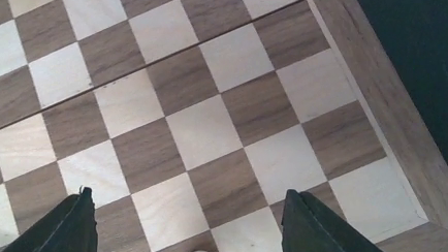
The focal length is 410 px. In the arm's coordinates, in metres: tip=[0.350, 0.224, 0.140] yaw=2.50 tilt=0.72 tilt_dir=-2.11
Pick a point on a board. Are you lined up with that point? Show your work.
Board: at (196, 77)
Going straight down, the gripper lands at: (208, 197)
Offset right in the picture ≈ -0.005 m
Offset up in the picture ≈ 0.060 m
Picture right, in the arm's axes = (cos(yaw), sin(yaw)) = (cos(2.50), sin(2.50)) = (-0.801, 0.598)
Picture up, in the arm's axes = (-sin(yaw), cos(yaw)) = (-0.598, -0.801)
Move = offset right × picture right + offset up × picture up = -0.005 × (-0.801, 0.598) + 0.060 × (-0.598, -0.801) = (-0.032, -0.051) m
Goal = tip + move = (0.350, 0.224) + (-0.032, -0.051) = (0.318, 0.173) m
Length of the move = √((-0.032)² + (-0.051)²) = 0.060 m
Lined up (within 0.02 m)? 0.060 ≥ 0.02, so no
